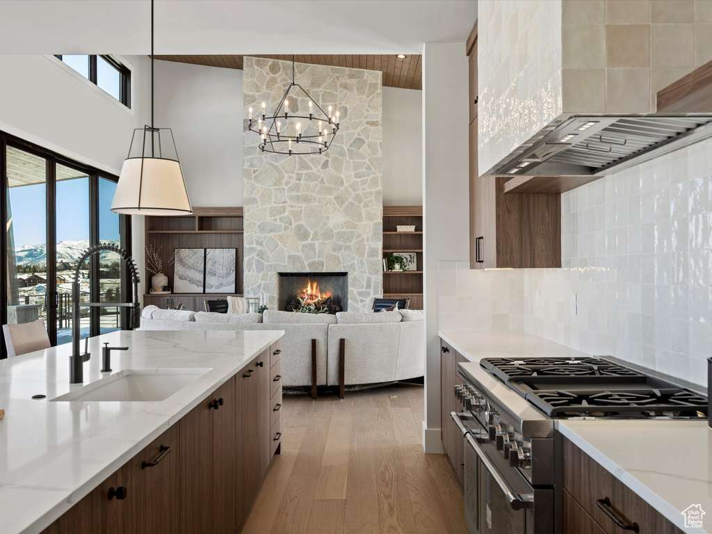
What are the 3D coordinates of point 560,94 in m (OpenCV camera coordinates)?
(0.56, -0.47, 1.37)

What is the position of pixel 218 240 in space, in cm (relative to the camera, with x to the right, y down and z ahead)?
(-242, -47, 885)

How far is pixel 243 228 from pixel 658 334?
7382 mm

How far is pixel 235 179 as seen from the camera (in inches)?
344

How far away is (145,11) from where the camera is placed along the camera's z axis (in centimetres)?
303

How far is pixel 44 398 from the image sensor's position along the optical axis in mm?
1590

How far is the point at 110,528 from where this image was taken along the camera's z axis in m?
1.10

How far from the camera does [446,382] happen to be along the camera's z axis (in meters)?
3.14

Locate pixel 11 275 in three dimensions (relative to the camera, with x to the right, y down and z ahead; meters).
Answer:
(-3.67, 0.09, 5.36)

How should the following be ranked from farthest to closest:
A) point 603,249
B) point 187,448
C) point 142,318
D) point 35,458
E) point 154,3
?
point 142,318 → point 154,3 → point 603,249 → point 187,448 → point 35,458

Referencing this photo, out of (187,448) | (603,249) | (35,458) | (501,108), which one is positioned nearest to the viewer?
(35,458)

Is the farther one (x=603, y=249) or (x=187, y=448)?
(x=603, y=249)

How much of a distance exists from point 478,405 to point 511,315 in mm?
1524

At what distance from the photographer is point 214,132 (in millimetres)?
8781

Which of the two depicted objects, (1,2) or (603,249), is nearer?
(603,249)

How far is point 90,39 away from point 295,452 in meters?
3.19

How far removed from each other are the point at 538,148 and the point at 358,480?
2256 mm

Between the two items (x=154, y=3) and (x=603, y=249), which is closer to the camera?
(x=603, y=249)

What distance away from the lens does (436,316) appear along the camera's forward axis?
3471 mm

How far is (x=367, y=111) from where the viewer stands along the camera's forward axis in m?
8.50

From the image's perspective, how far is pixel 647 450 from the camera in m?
1.14

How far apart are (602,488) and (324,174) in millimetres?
7643

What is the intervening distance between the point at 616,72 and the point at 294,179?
7316 millimetres
